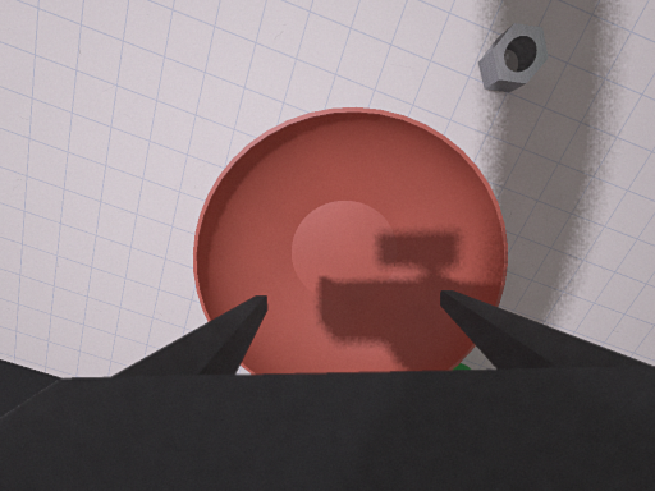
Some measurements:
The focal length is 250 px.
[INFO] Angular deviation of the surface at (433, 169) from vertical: 35°
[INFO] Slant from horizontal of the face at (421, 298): 39°
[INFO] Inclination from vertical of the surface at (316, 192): 57°
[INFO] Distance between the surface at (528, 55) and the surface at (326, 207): 20.5 centimetres
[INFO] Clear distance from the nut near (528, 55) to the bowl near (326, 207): 8.7 centimetres
